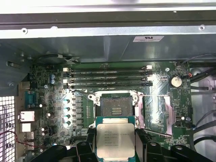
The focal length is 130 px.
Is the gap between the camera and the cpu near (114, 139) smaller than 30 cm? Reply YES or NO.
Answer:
YES
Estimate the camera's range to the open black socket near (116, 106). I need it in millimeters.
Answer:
about 246 mm
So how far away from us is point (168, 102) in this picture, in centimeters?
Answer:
about 25.1 cm
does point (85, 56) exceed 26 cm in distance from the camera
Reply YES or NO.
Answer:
NO
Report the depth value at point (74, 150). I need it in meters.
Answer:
about 0.103 m
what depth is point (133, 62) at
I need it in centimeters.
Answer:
about 25.2 cm
